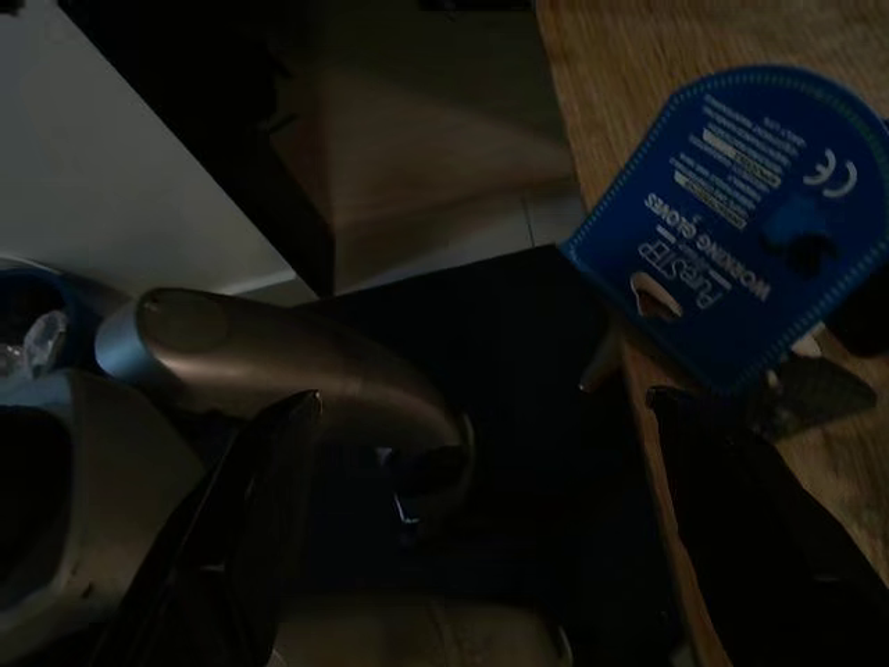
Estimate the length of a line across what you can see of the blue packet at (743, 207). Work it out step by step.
Real size ≈ 6.7 cm
Opposite edges: (656, 122), (840, 301)
Apparent size = sqrt((840 - 656)^2 + (301 - 122)^2) = 257 px
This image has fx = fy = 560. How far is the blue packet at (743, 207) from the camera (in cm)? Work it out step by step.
Depth = focal length * real size / apparent size = 560 * 6.7 / 257 = 14.6 cm
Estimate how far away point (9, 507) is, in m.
0.231
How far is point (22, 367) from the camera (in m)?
0.933
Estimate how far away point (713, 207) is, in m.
0.144
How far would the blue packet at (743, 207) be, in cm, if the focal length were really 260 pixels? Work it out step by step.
Depth = focal length * real size / apparent size = 260 * 6.7 / 257 = 6.8 cm
